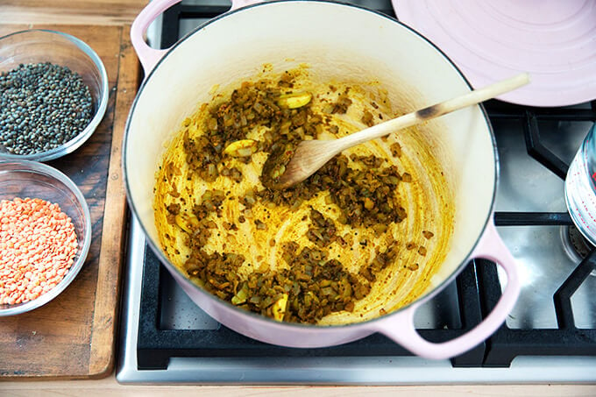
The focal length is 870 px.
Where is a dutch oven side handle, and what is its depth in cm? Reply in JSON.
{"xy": [478, 332], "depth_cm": 51.2}
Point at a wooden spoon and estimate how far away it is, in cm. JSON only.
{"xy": [329, 149], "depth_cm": 62.7}
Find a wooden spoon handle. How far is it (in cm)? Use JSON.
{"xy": [434, 111], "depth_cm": 57.1}
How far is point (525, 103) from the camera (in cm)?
62.6
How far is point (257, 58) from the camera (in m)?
0.654
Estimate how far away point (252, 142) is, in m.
0.676
